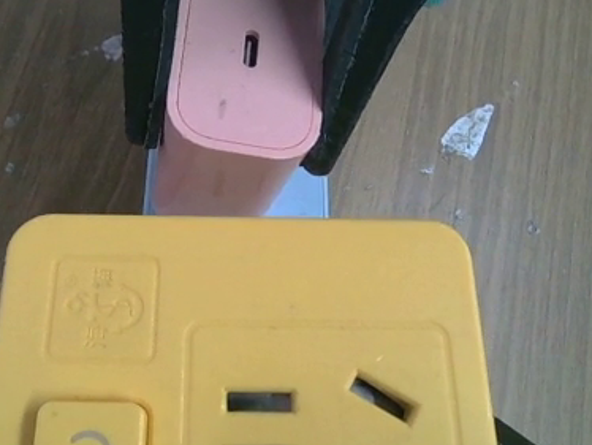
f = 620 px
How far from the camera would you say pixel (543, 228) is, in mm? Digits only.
225

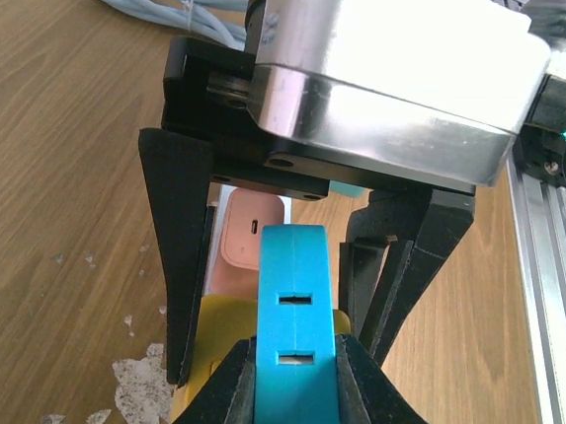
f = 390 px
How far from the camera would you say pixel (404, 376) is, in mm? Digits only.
237

